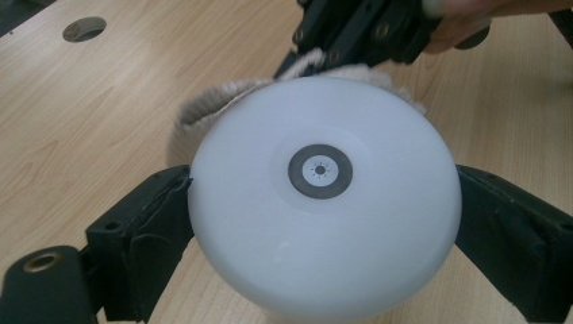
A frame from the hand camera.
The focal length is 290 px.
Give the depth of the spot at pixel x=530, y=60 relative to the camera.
10.9 in
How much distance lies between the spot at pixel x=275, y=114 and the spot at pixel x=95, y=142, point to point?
9.2 in
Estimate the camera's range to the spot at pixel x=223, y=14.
13.5 in
